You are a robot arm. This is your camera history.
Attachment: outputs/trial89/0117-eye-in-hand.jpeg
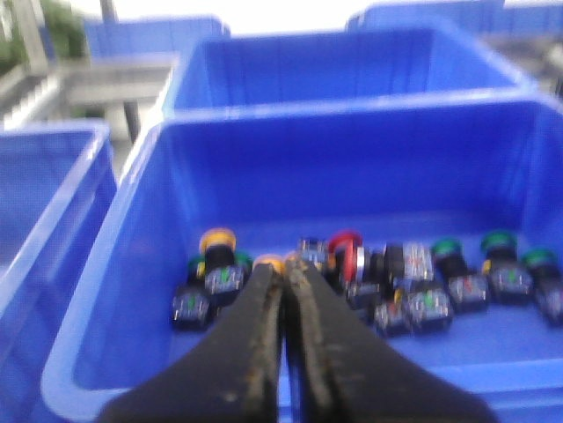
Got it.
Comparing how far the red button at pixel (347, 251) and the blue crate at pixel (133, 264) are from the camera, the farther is the red button.
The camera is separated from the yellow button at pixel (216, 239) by 44.6 cm.
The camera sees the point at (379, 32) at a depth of 73.2 cm.
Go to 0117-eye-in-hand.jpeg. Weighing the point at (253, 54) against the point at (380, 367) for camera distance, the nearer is the point at (380, 367).
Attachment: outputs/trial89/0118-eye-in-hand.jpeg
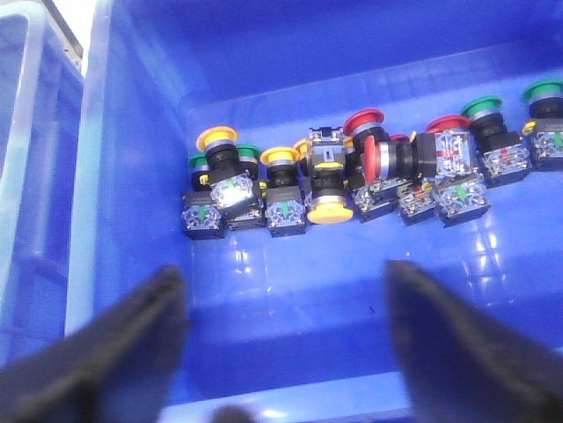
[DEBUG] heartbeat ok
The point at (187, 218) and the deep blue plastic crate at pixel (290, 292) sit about 11.3 cm from each other.
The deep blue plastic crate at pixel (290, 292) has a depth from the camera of 38.2 cm.
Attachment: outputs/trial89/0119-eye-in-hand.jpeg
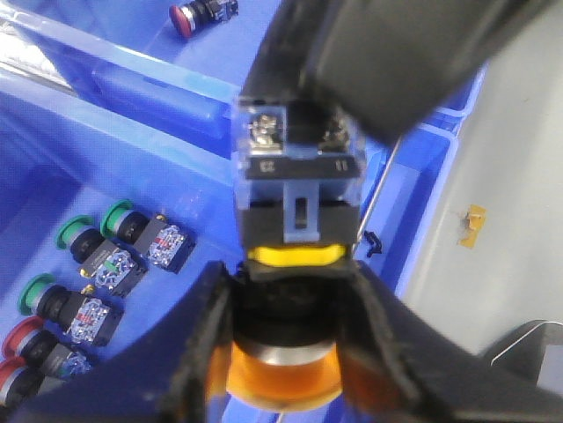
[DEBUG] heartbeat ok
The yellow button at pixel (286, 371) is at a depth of 11.5 cm.
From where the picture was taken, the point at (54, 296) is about 36.2 cm away.
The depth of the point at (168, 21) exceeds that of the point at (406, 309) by 43.1 cm.
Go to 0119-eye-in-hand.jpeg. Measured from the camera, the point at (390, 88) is 6.8 cm away.
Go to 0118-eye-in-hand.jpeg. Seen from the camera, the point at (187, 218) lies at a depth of 38.8 cm.
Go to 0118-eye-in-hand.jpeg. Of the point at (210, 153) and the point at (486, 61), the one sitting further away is the point at (486, 61).
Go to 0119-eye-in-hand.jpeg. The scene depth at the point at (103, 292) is 38.3 cm.
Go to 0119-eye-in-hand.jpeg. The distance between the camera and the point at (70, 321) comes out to 35.3 cm.
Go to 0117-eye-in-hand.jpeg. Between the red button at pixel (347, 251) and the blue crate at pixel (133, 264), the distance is 18.9 cm.
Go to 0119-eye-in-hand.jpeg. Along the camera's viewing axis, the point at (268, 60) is 12.6 cm out.
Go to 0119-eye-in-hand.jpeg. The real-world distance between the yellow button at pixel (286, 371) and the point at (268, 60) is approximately 8.7 cm.
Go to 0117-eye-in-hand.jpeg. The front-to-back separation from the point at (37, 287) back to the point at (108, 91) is 79.4 cm.
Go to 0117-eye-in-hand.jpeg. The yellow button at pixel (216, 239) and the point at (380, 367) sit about 38.5 cm from each other.
